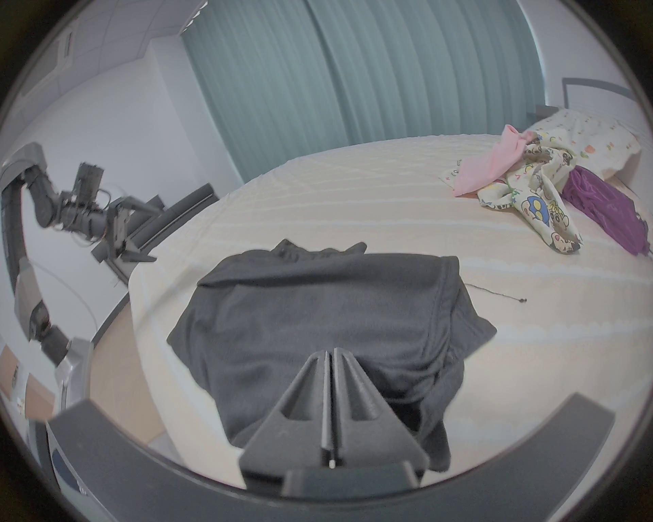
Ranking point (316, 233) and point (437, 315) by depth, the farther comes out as point (316, 233).
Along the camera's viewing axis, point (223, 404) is 9.1cm out.
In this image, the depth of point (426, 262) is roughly 12.2cm.
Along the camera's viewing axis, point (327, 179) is 52.8cm out.
